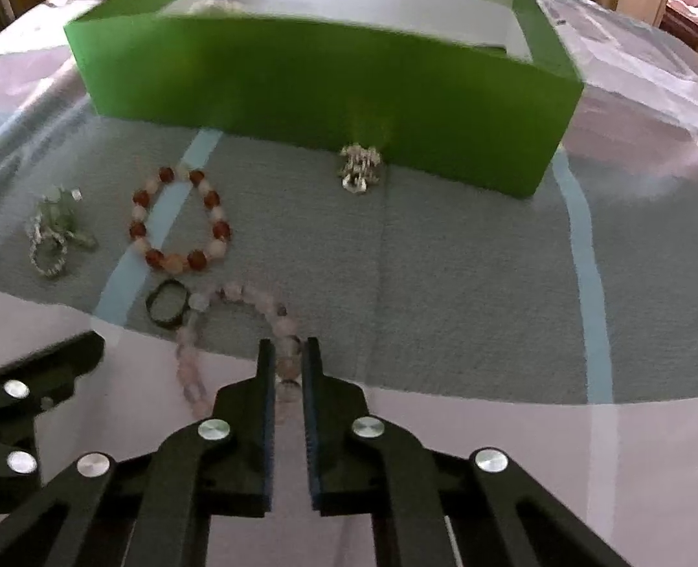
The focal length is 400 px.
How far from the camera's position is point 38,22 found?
329 mm

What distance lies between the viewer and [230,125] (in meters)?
0.197

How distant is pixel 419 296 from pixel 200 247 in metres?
0.094

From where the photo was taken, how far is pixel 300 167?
0.191 m

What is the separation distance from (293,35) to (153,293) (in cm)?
12.4

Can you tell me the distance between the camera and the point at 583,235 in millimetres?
183

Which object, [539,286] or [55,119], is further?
[55,119]

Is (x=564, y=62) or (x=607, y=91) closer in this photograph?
(x=564, y=62)

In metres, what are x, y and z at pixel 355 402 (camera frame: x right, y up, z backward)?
(0.002, -0.029, -0.095)

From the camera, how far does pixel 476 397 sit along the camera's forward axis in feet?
0.456

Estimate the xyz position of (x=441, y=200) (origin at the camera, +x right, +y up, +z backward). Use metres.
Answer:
(0.045, 0.039, -0.186)

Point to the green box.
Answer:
(316, 101)

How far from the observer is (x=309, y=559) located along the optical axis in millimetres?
106

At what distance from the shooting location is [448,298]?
0.523 ft

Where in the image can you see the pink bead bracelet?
(232,328)

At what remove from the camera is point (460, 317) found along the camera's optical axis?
156 millimetres

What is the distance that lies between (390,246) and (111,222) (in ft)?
0.433

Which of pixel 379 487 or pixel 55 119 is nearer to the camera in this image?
pixel 379 487

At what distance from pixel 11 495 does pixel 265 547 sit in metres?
0.078
